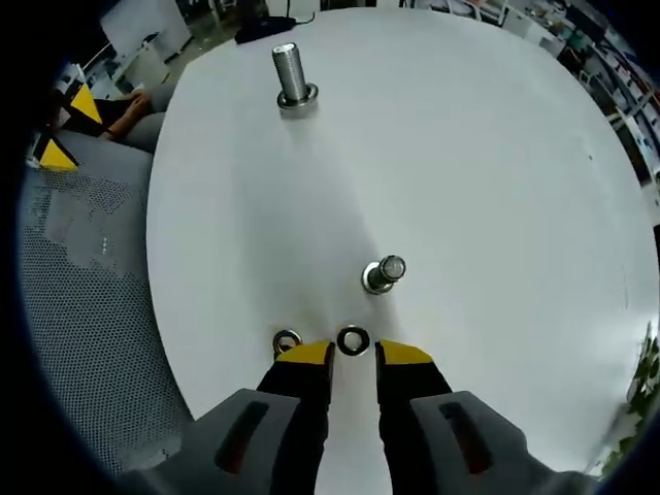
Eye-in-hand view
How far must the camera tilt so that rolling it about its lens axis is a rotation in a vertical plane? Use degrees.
76
